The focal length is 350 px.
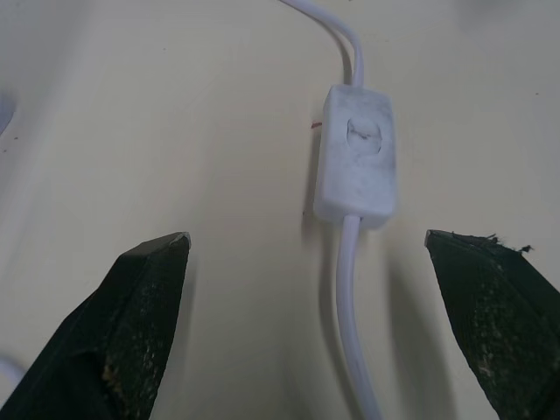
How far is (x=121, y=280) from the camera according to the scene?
6.9cm

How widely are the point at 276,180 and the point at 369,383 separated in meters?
0.079

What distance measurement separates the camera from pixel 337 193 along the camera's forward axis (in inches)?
4.25

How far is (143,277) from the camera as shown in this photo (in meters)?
0.070

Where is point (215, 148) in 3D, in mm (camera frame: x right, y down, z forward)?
(-27, -27, 146)

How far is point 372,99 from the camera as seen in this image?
0.130 metres

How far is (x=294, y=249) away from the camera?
12.6cm

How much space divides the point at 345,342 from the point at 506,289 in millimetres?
48

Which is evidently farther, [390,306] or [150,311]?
[390,306]

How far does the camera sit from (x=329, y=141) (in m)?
0.117

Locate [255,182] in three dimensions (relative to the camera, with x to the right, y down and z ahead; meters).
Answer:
(-0.010, -0.012, 0.138)

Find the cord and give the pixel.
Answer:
[354, 351]

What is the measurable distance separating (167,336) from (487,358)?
7.2 centimetres

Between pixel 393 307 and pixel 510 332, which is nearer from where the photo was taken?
pixel 510 332

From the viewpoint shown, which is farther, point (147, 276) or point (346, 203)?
point (346, 203)

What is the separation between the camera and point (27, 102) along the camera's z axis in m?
0.161

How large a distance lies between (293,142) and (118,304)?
10.2 cm

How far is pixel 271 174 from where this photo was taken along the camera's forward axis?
13.9 centimetres
